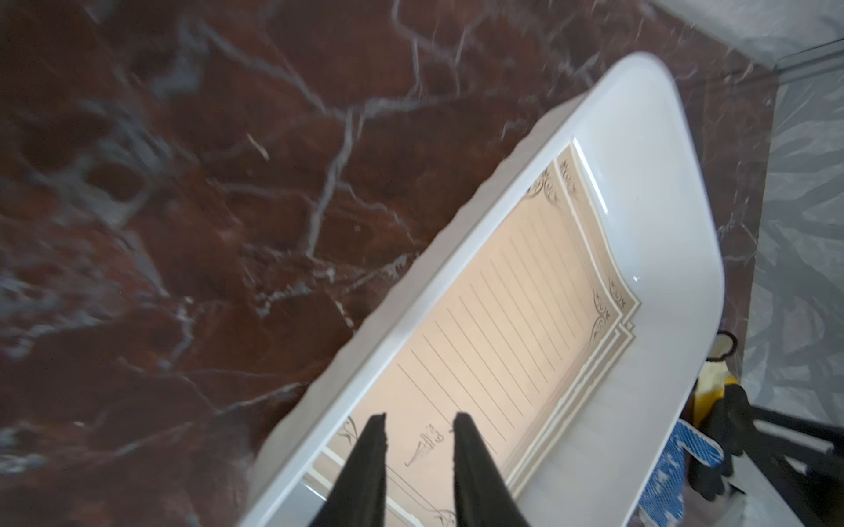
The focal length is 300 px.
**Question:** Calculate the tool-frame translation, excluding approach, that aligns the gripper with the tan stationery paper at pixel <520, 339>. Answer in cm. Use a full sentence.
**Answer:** The in-plane displacement from the gripper axis to the tan stationery paper at pixel <520, 339> amounts to 8 cm right and 8 cm down.

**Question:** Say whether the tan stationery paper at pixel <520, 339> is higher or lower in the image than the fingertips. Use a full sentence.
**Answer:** In the image, the tan stationery paper at pixel <520, 339> appears higher than the fingertips.

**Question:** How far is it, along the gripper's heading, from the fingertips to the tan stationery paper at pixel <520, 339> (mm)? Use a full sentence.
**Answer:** To be level with the tan stationery paper at pixel <520, 339>, the gripper must still advance 129 mm.

